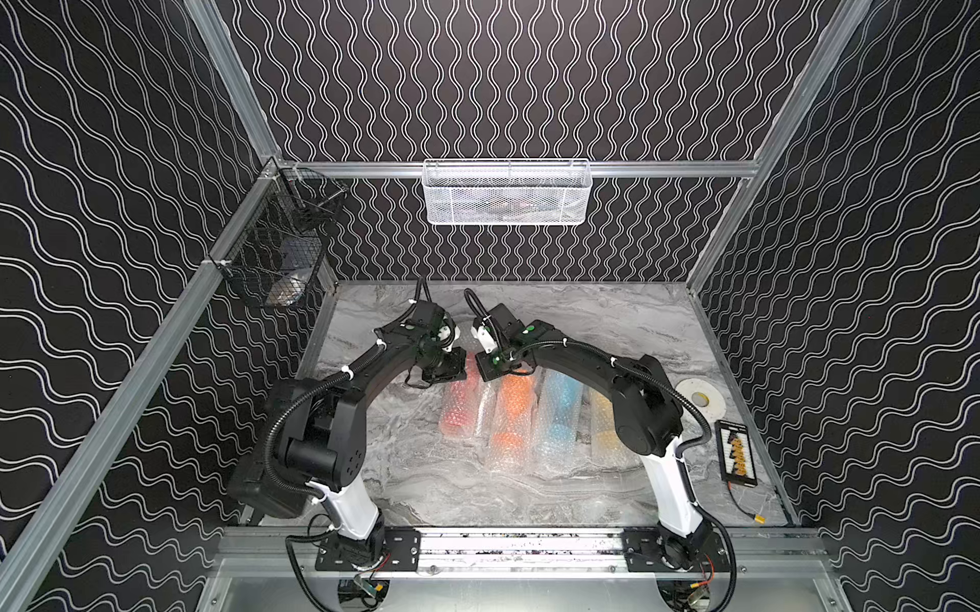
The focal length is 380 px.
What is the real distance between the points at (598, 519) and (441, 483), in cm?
34.4
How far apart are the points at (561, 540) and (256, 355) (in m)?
0.80
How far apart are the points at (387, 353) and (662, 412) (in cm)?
43.3
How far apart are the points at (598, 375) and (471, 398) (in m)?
0.38
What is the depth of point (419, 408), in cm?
95.8
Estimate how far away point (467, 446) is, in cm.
89.8
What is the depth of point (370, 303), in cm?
117.7
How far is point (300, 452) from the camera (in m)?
0.48
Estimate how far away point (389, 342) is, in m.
0.64
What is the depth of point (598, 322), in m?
1.14
